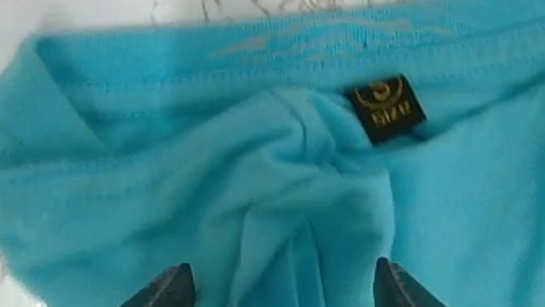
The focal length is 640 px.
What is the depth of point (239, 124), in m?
0.16
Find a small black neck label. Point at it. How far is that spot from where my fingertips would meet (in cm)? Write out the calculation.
Where the fingertips would meet: at (280, 280), depth ≈ 14.9 cm
Small black neck label: at (385, 108), depth ≈ 17.1 cm
Forward = object depth - fingertip depth = 17.1 - 14.9 = 2.2 cm
Right of the fingertips ≈ 2.8 cm
Down from the fingertips ≈ -4.3 cm
Straight-line distance = √(forward² + right² + down²) = √(2.2² + 2.8² + (-4.3)²) = 5.6 cm
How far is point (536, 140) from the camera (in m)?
0.18
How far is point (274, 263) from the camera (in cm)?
16.7
